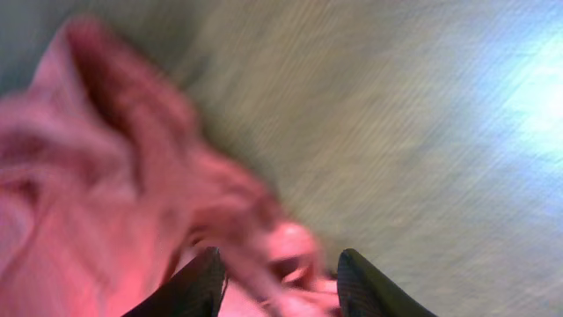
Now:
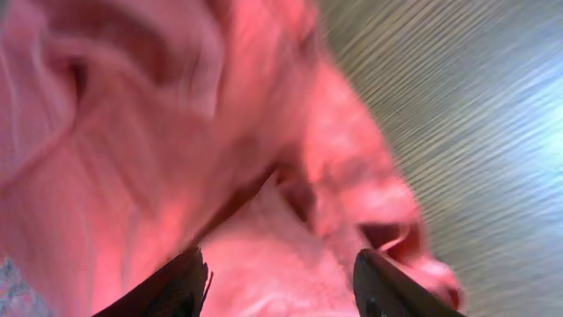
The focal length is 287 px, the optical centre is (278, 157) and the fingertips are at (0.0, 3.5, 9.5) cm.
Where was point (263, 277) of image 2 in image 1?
out of view
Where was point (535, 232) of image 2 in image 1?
[396, 240]
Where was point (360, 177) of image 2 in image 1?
[258, 225]
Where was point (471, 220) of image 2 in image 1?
[350, 240]
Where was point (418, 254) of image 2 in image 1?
[318, 277]
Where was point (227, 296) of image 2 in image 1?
out of view
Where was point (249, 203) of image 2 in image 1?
[180, 263]
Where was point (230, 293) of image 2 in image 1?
out of view
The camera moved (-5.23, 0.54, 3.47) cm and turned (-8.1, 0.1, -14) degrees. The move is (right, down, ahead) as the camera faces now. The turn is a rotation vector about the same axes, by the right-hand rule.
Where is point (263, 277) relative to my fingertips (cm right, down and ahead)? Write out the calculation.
In image 1: out of view, so can't triangulate
Depth ≈ 15.6 cm
Right of the camera = (x − centre x) × depth / focal length = (263 − 278) × 15.6 / 287 = -0.8 cm
Down from the camera = (y − centre y) × depth / focal length = (277 − 157) × 15.6 / 287 = 6.5 cm
Offset = (right, down, depth) − fingertips = (-0.8, 6.5, 15.6) − (0.0, 3.5, 9.5) = (-0.8, 3.0, 6.1) cm
Is that point where the fingertips would close? no
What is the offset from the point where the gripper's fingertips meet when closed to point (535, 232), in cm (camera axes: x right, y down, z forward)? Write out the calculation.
In image 1: (396, 240)
Lens distortion: small
Without the rotation = (396, 240) rotated by (8.1, -0.1, 14) degrees = (373, 223)
Disparity in x = 373 − 535 = -162 px
Pixels from centre = 373 − 278 = 95 px
Depth = (focal length × move right − pixels from centre × move ahead) / disparity = (287 × (-5.23) − 95 × 3.47) / (-162) = (-1501.01 − 329.65) / (-162) = -1830.66 / (-162) = 11.3 cm
Right of the camera = (x − centre x) × depth / focal length = (535 − 278) × 11.3 / 287 = 10.1 cm
Down from the camera = (y − centre y) × depth / focal length = (232 − 157) × 11.3 / 287 = 3.0 cm
Offset = (right, down, depth) − fingertips = (10.1, 3.0, 11.3) − (0.0, 3.5, 9.5) = (10.1, -0.5, 1.8) cm
Is that point where the fingertips would close? no
